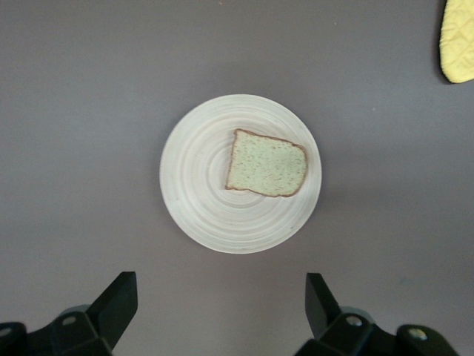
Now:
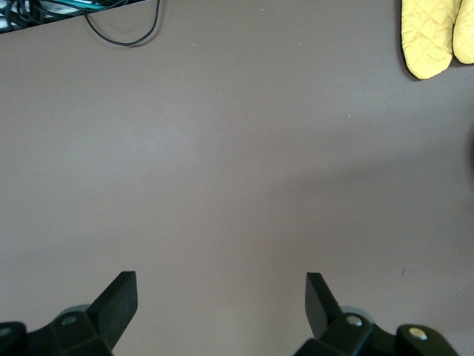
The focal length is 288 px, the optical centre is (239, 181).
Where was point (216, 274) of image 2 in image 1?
[206, 261]
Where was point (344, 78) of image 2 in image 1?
[375, 69]
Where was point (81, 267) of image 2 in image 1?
[54, 235]
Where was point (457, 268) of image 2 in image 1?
[455, 284]
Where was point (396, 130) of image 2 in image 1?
[418, 133]
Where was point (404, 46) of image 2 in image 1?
[442, 44]
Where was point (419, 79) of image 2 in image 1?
[451, 83]
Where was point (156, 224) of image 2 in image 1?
[148, 197]
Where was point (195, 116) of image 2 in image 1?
[210, 82]
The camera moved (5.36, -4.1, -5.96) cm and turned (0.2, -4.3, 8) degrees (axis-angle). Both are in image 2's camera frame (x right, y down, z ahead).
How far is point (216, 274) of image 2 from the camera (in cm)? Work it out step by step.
In image 1: (206, 261)
Lens distortion: small
Without the rotation = (206, 261) rotated by (-0.2, 4.3, -8) degrees = (239, 264)
Shift in x = 239 − 216 = 23 px
Pixels from centre = 239 − 239 = 0 px
Depth = (focal length × move right − pixels from centre × move ahead) / shift = (288 × 5.36 − 0 × (-5.96)) / 23 = (1543.68 − 0) / 23 = 1543.68 / 23 = 67.1 cm
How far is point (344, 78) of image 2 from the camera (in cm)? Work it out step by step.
In image 1: (375, 69)
Lens distortion: small
Without the rotation = (375, 69) rotated by (-0.2, 4.3, -8) degrees = (384, 46)
Shift in x = 384 − 344 = 40 px
Pixels from centre = 384 − 239 = 145 px
Depth = (focal length × move right − pixels from centre × move ahead) / shift = (288 × 5.36 − 145 × (-5.96)) / 40 = (1543.68 − (-864.2)) / 40 = 2407.88 / 40 = 60.2 cm
